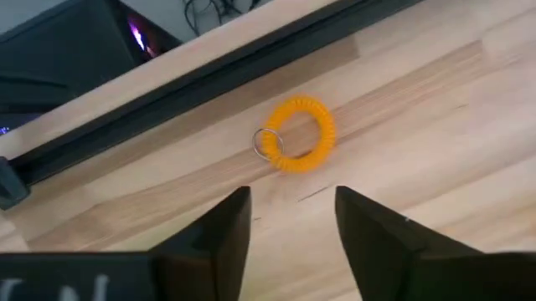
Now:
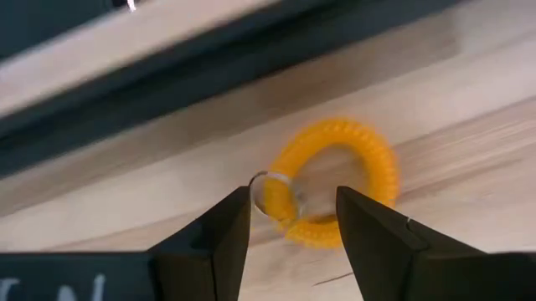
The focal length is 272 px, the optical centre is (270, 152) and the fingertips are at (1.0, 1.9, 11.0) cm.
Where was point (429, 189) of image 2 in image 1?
[356, 133]
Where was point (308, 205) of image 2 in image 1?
[289, 149]
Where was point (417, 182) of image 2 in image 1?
[348, 130]
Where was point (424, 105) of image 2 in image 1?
[346, 86]
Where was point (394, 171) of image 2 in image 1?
[333, 126]
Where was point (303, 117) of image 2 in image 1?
[282, 98]
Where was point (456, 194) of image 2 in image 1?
[372, 135]
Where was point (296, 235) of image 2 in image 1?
[283, 167]
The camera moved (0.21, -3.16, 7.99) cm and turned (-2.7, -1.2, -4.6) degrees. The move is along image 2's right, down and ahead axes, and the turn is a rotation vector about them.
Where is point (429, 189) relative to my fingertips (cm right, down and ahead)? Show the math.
Match in image 1: (356, 133)
Lens distortion: small
Corrected for the turn = (356, 133) rotated by (2.7, 1.2, 4.6) degrees = (364, 127)
Parallax in x = 364 - 429 = -65 px
Pixels from centre = 364 - 270 = 94 px
Depth = (focal length * move right - pixels from centre * move ahead) / parallax = (272 * 0.21 - 94 * 7.99) / (-65) = (57.12 - 751.06) / (-65) = -693.94 / (-65) = 10.7 cm
Right of the camera = (x - centre x) * depth / focal length = (429 - 270) * 10.7 / 272 = 6.3 cm
Down from the camera = (y - centre y) * depth / focal length = (189 - 152) * 10.7 / 272 = 1.5 cm
From the fingertips = (right, down, depth) - fingertips = (6.3, 1.5, 10.7) - (1.0, 1.9, 11.0) = (5.3, -0.4, -0.3) cm
Between the fingers? no
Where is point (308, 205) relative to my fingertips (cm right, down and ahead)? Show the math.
Match in image 1: (289, 149)
Lens distortion: small
Corrected for the turn = (289, 149) rotated by (2.7, 1.2, 4.6) degrees = (295, 138)
Parallax in y = 138 - 205 = -67 px
Pixels from centre = 138 - 152 = -14 px
Depth = (focal length * move down - pixels from centre * move ahead) / parallax = (272 * (-3.16) - (-14) * 7.99) / (-67) = (-859.52 - (-111.86)) / (-67) = -747.66 / (-67) = 11.2 cm
Right of the camera = (x - centre x) * depth / focal length = (308 - 270) * 11.2 / 272 = 1.6 cm
Down from the camera = (y - centre y) * depth / focal length = (205 - 152) * 11.2 / 272 = 2.2 cm
From the fingertips = (right, down, depth) - fingertips = (1.6, 2.2, 11.2) - (1.0, 1.9, 11.0) = (0.6, 0.3, 0.2) cm
Between the fingers? yes
